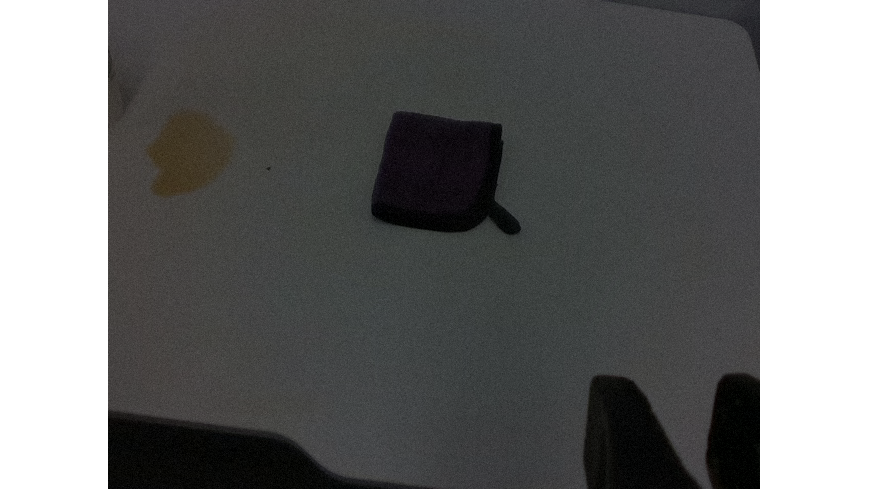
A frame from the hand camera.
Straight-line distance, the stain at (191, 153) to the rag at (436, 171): 23.2 cm.
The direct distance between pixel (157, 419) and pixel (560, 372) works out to 30.8 cm.
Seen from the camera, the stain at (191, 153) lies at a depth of 58.7 cm.
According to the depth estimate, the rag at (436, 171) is 58.0 cm from the camera.
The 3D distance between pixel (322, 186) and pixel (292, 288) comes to 11.0 cm.
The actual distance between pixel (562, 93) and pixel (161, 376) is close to 47.9 cm.
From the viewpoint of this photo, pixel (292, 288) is 52.0 cm away.
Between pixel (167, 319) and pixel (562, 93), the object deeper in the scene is pixel (562, 93).
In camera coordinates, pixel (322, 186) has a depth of 57.9 cm.
